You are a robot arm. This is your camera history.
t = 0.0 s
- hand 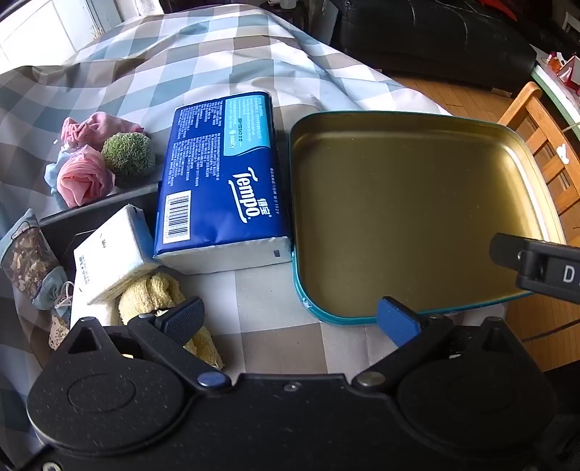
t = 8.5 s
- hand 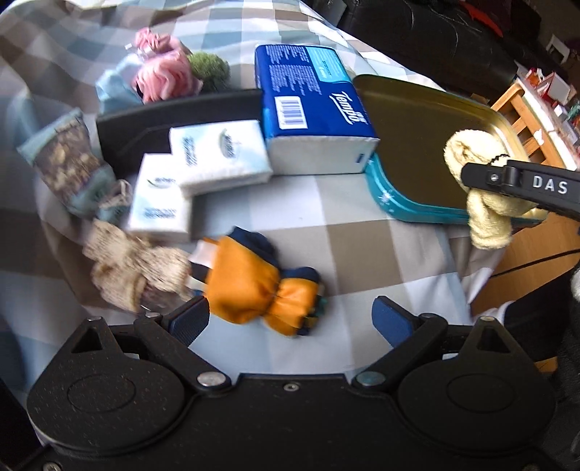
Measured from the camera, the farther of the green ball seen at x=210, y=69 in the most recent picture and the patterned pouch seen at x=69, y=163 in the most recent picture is the green ball.
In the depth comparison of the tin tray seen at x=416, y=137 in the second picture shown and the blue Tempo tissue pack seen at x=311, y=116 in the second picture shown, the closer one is the blue Tempo tissue pack.
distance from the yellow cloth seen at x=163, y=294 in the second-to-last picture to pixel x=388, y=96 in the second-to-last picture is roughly 373 millimeters
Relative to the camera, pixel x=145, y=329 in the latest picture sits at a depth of 80 millimeters.
